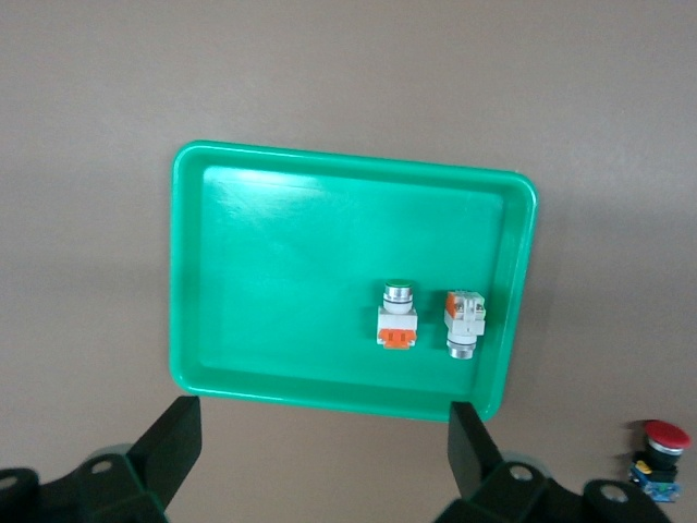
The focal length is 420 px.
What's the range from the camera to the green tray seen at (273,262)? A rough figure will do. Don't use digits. forty-two centimetres
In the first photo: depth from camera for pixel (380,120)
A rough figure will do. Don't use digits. thirty-nine centimetres
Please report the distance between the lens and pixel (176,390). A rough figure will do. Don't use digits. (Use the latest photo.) forty-six centimetres
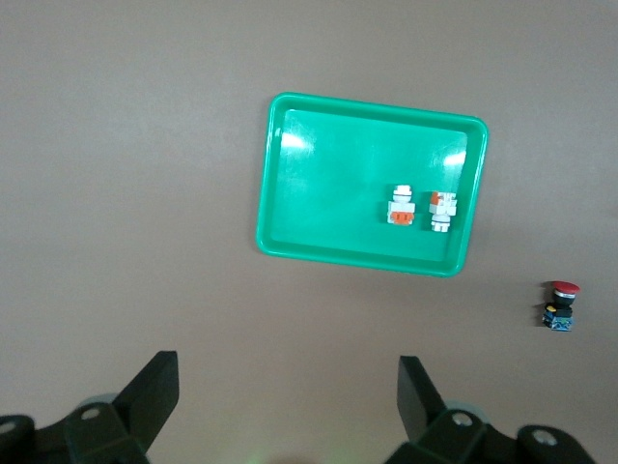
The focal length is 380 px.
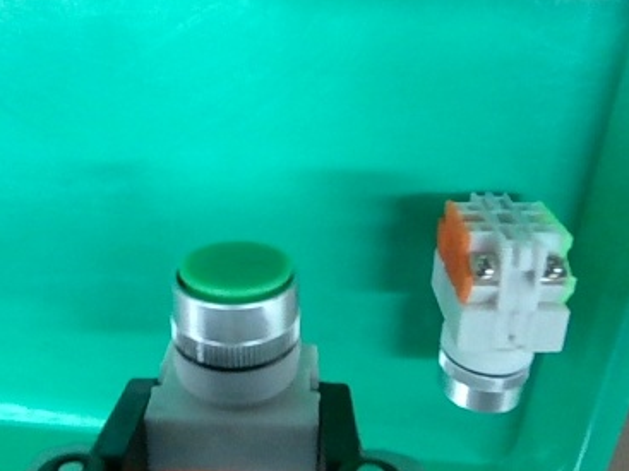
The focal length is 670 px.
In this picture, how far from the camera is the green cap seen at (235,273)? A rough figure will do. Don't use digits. fourteen centimetres
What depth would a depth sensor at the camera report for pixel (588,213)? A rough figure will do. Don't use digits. twenty-one centimetres
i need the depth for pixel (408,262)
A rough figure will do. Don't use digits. twenty-two centimetres
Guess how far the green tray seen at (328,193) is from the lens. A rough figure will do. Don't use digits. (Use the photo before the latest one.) sixty-one centimetres
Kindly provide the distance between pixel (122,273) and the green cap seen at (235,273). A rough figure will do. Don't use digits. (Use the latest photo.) ten centimetres
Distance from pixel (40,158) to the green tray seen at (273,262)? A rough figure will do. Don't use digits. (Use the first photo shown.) twenty-five centimetres
